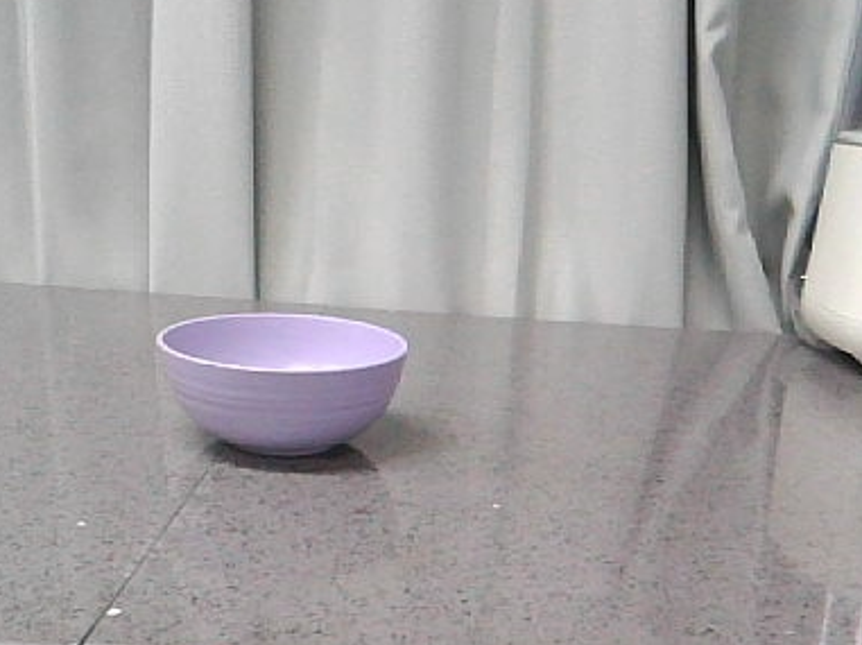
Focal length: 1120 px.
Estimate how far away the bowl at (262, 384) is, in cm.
57.5
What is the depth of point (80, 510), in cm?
51.7
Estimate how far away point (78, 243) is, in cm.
98.8
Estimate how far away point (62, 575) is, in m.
0.45
